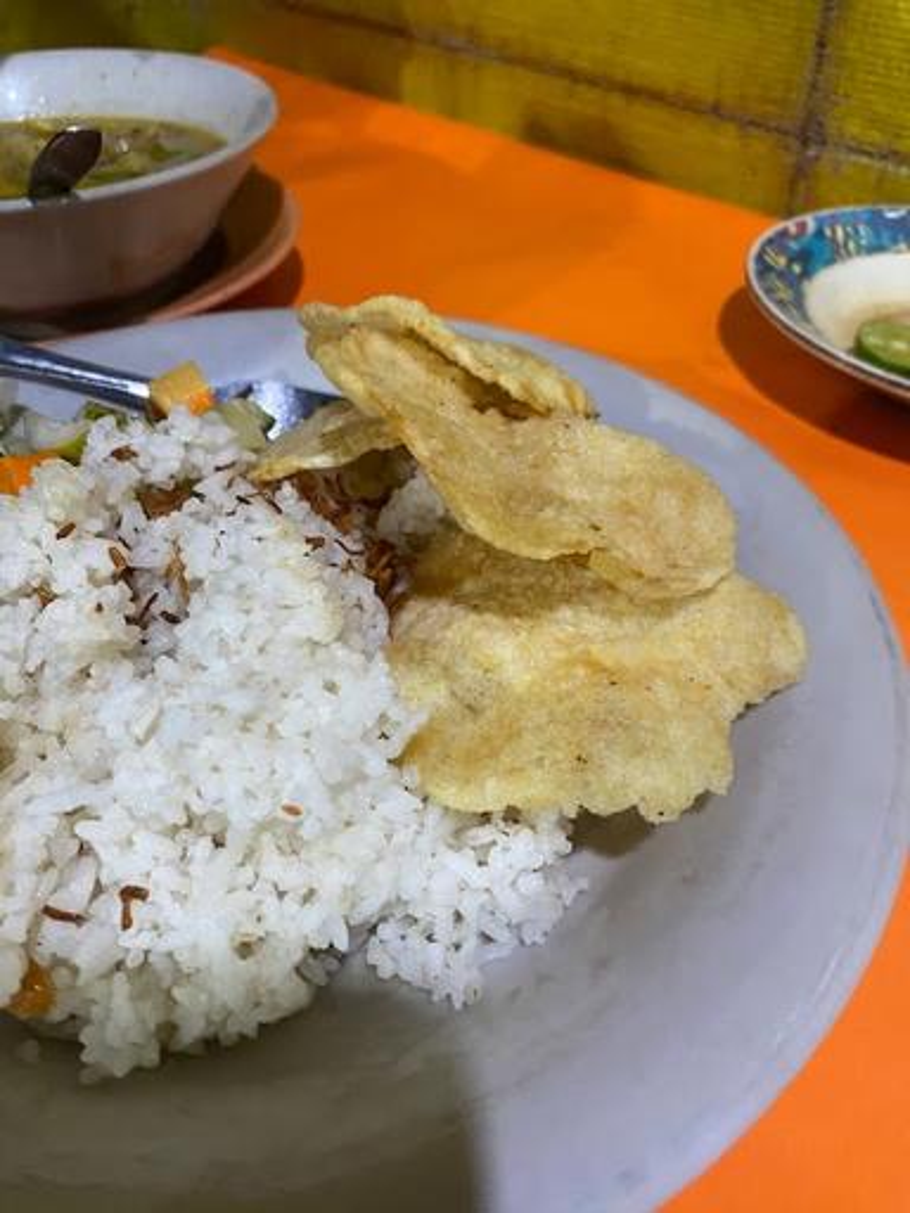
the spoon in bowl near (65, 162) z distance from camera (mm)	628
